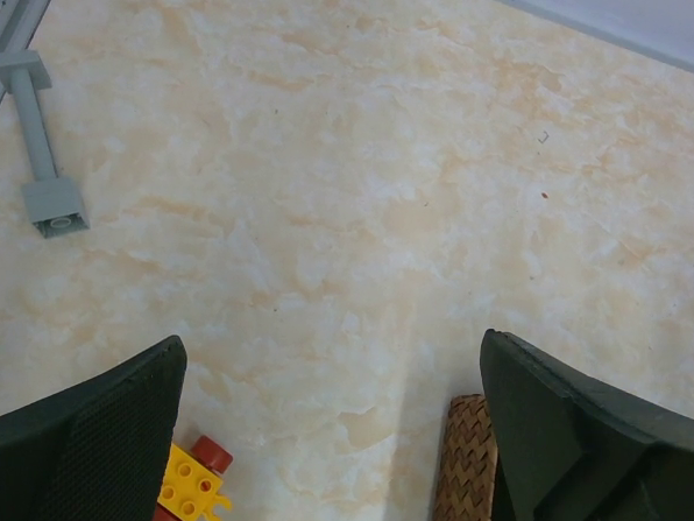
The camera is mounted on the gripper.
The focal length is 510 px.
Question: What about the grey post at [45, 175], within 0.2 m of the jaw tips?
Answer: no

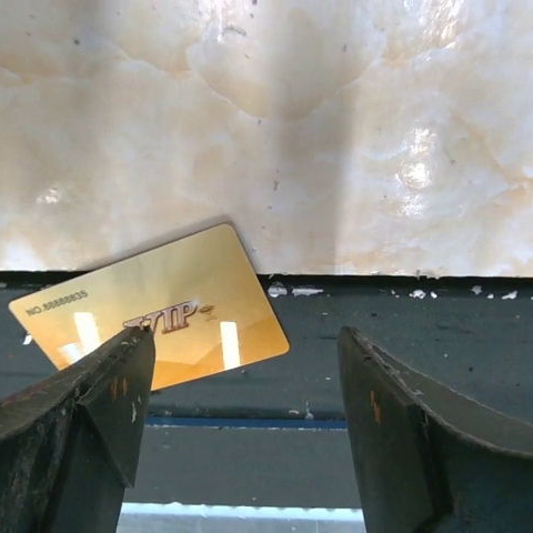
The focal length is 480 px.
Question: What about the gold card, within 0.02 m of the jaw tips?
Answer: no

